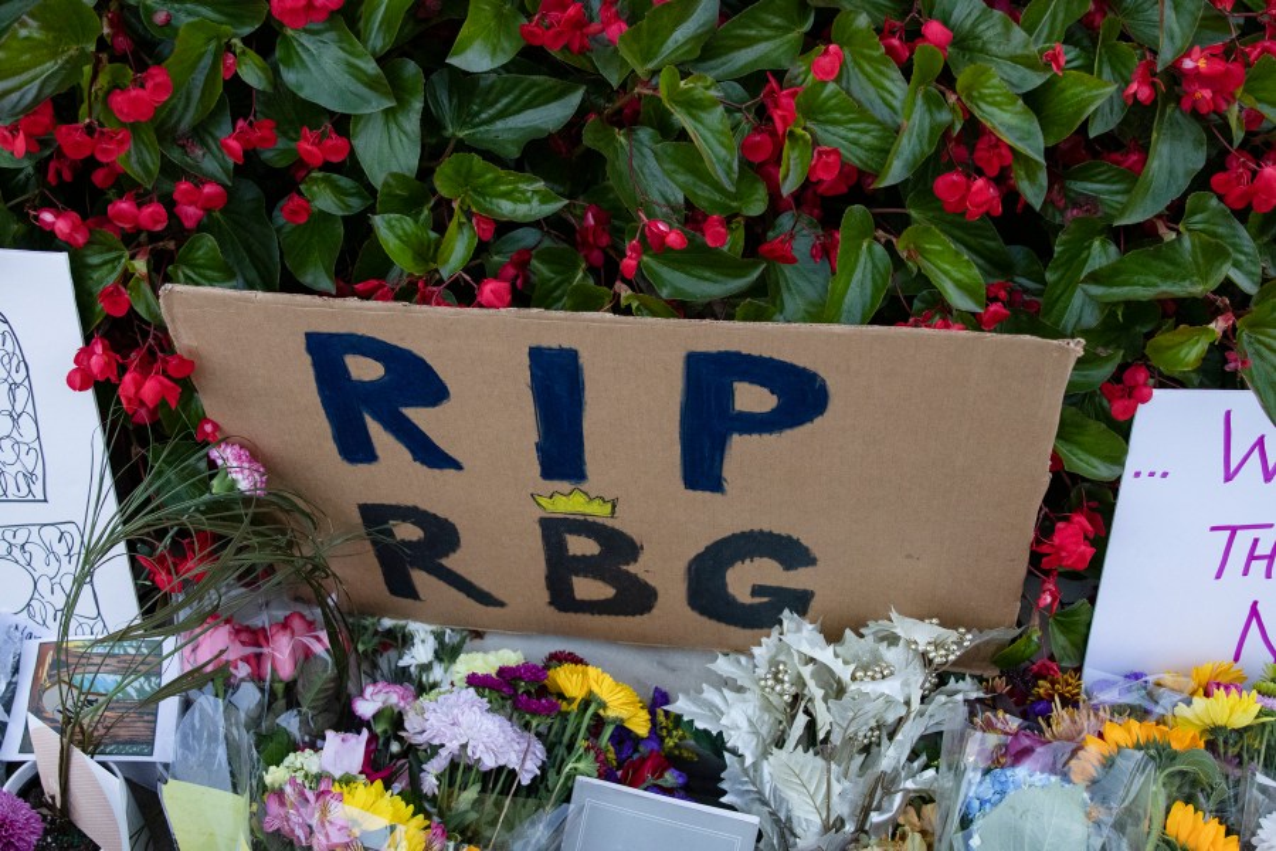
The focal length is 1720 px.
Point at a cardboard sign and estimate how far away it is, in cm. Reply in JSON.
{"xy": [644, 464], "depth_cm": 109.5}
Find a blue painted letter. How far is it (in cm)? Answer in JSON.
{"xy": [376, 396], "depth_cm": 108.5}
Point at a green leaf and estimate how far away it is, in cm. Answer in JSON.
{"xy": [501, 108], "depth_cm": 104.3}
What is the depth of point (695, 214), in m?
1.057
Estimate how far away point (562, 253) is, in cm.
106.8
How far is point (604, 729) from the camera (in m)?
1.099
